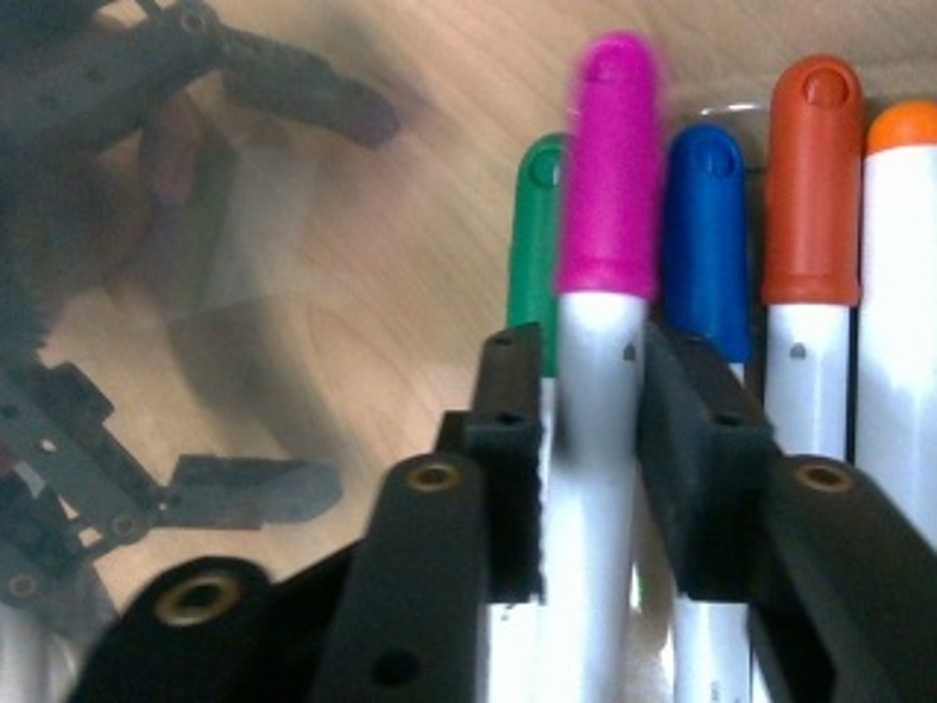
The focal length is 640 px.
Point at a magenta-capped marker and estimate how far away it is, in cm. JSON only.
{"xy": [613, 153], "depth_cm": 9.8}
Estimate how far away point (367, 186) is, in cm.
17.9
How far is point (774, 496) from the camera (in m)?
0.07
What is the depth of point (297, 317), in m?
0.19
